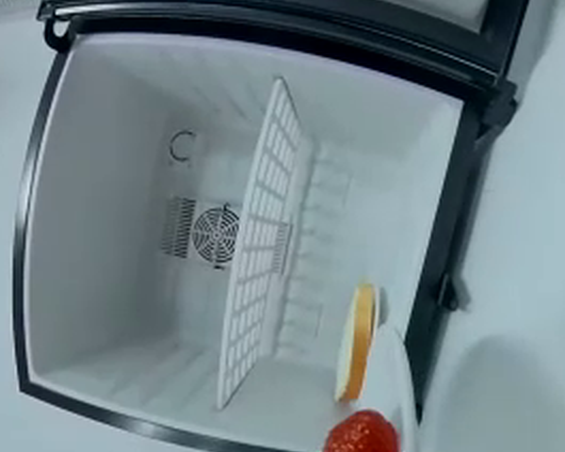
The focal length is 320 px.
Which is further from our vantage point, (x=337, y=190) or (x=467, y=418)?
(x=337, y=190)

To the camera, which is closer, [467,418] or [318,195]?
[467,418]

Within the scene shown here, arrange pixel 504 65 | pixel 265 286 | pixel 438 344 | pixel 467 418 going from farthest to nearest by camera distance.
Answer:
pixel 265 286, pixel 438 344, pixel 504 65, pixel 467 418

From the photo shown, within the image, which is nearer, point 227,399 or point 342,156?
point 227,399

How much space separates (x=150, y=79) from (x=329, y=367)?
1.547 ft

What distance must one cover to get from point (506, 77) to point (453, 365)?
0.871ft

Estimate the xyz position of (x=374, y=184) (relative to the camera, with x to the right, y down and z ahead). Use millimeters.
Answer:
(133, -66, 486)

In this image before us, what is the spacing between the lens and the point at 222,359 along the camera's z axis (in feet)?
1.123

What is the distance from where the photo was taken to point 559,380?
0.364ft

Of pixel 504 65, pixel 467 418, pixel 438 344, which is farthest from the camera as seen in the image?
pixel 438 344

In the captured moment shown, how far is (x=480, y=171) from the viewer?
0.975 feet

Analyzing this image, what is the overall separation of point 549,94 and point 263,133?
26.2 centimetres

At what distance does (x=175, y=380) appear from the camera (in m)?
0.398

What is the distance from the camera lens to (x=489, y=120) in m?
0.263

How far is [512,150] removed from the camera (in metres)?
0.239

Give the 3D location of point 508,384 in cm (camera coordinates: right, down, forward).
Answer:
(14.2, 10.2, 15.6)

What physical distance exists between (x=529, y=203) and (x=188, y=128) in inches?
19.41

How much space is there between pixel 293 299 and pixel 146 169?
0.981 ft

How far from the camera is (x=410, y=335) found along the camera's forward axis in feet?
0.889

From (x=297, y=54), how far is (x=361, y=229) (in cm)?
26.7

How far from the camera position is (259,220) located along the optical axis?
392 millimetres

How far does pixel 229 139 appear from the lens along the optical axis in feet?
1.748

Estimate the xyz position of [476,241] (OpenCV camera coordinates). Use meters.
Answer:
(0.177, 0.008, 0.265)
